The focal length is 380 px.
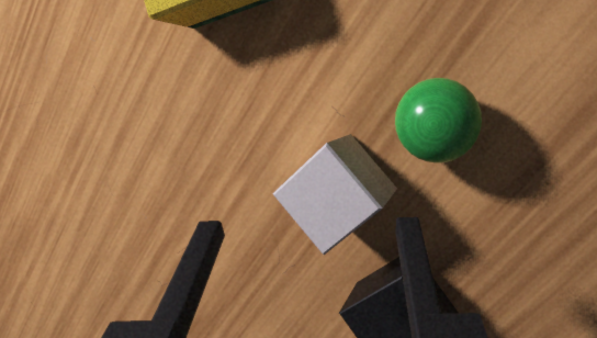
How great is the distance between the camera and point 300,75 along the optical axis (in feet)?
0.762

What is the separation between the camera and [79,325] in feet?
1.207

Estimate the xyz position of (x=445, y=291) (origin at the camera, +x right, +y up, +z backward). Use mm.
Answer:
(90, -74, -219)

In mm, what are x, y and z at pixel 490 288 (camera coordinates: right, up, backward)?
(113, -70, -207)

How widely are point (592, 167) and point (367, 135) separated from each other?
0.121 m

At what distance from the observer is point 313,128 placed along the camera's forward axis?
23.5cm

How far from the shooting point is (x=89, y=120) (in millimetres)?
313

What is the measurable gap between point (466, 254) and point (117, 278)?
0.904ft

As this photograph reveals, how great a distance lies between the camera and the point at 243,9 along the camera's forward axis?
0.774ft

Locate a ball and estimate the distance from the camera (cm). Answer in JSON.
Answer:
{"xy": [438, 120], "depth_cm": 16.2}

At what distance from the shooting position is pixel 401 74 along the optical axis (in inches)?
8.09

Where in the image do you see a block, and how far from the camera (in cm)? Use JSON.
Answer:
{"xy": [335, 192], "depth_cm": 19.0}

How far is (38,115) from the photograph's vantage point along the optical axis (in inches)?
13.20

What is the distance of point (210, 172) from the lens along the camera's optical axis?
0.276m
